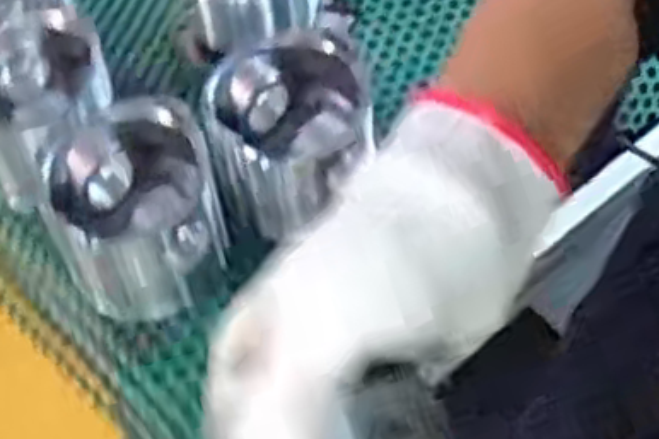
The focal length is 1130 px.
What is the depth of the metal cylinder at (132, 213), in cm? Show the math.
Endpoints: (132, 98), (132, 329)
Actual size: about 12.8 cm
Size in pixels = 329 - 98 = 231 px
Distance from the camera = focal length * actual size / size in pixels = 1130 * 12.8 / 231 = 62.6 cm
